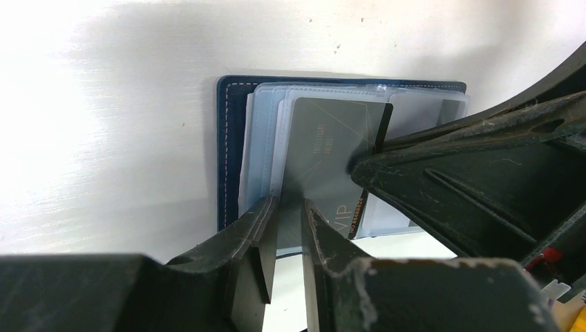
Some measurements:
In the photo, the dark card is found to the right of the gripper.
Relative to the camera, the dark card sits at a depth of 14.6cm.
